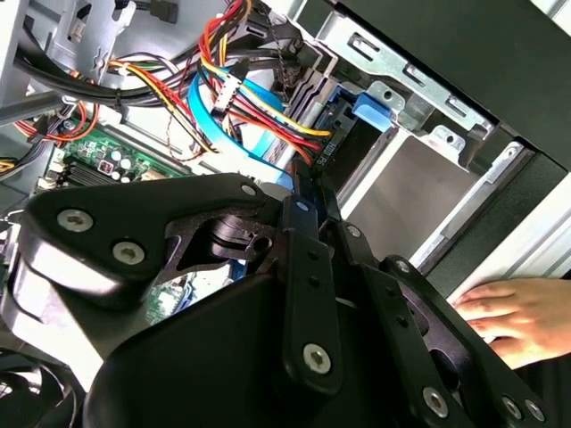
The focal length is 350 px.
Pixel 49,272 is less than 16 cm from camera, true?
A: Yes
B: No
A
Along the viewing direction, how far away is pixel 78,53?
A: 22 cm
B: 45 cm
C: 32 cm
A
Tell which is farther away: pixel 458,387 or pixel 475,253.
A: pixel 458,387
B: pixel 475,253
B
